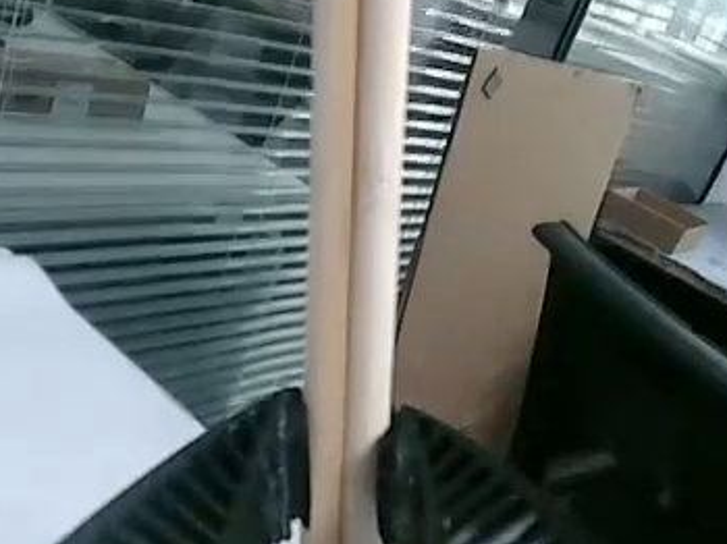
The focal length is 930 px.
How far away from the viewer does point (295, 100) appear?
1.074 metres

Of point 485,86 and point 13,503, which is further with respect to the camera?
point 485,86

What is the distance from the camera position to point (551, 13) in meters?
1.336

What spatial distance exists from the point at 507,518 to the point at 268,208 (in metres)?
1.031

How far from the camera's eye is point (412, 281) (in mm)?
1238

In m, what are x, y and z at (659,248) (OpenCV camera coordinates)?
(0.522, -0.042, 1.644)

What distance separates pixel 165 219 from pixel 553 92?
578 millimetres

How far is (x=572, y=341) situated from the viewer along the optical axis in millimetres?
715

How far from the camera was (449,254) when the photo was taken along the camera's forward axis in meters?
1.254

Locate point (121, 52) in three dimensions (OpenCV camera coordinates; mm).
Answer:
(-226, -205, 879)

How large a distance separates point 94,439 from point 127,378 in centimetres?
7.9

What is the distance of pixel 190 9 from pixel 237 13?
61 mm

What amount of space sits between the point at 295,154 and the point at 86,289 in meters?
0.291

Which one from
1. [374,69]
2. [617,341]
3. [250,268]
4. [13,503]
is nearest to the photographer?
[374,69]

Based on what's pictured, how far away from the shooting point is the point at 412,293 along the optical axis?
124.4cm

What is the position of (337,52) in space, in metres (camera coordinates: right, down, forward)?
(-0.003, -0.029, 0.122)

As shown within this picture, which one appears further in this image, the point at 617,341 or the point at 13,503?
the point at 617,341

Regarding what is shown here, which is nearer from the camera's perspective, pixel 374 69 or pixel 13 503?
pixel 374 69

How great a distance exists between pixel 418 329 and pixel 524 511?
1.170 metres

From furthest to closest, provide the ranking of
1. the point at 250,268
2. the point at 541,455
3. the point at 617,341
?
the point at 250,268 > the point at 541,455 > the point at 617,341

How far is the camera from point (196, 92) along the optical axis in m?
0.966

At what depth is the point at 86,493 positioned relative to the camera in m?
0.550

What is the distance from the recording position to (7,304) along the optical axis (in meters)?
0.704
